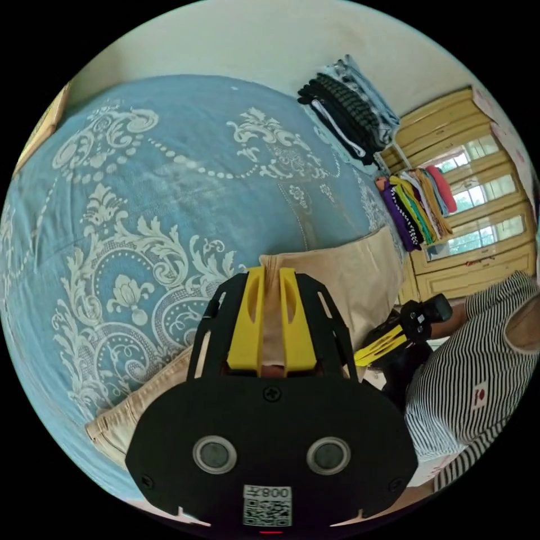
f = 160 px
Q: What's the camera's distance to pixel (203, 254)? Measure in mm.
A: 238 mm
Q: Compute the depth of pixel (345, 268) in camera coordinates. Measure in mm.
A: 386 mm
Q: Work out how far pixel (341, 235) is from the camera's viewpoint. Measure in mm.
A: 437 mm
